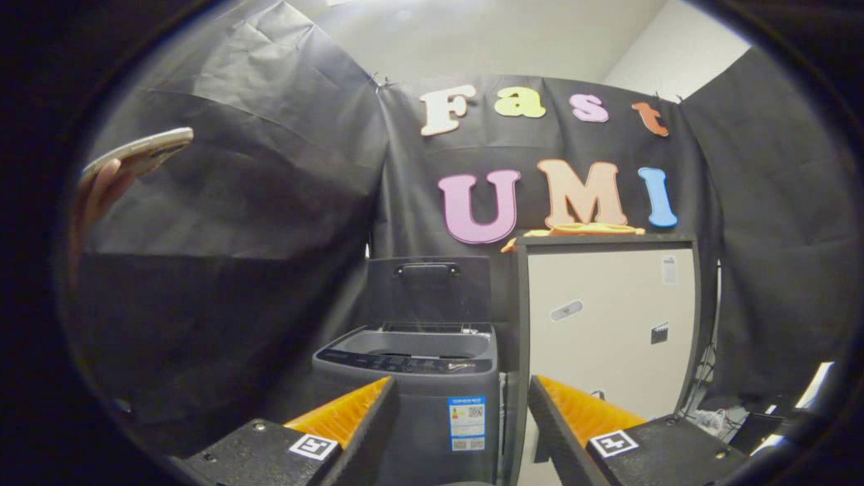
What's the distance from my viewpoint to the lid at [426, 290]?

71.1 centimeters

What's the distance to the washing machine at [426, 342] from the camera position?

67.2 centimeters

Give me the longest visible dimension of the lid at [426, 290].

33.5 centimeters

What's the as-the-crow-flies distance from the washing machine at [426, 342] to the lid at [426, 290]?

15.8 centimeters

